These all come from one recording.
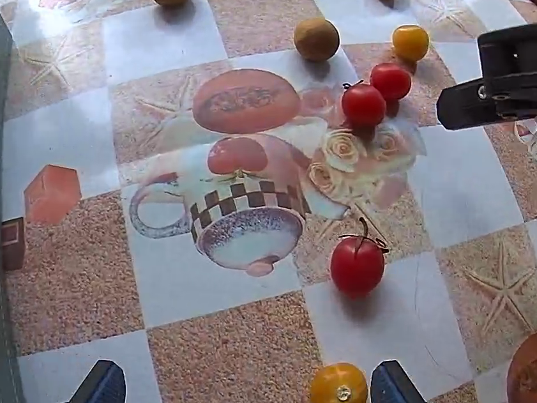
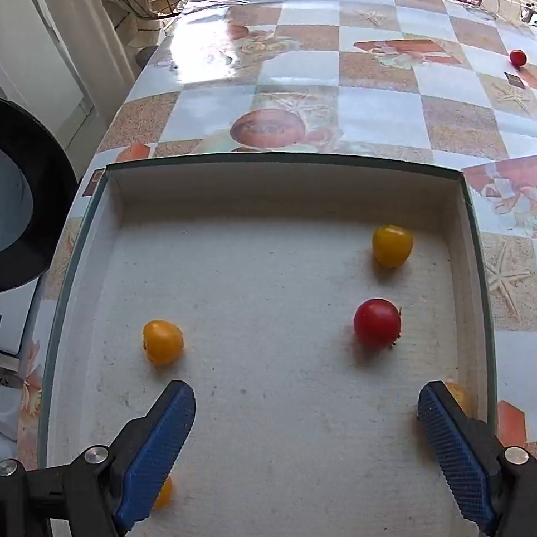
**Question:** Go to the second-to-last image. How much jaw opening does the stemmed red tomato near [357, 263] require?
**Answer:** 2.2 cm

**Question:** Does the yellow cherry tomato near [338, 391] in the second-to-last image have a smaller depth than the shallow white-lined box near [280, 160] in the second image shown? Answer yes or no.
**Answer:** Yes

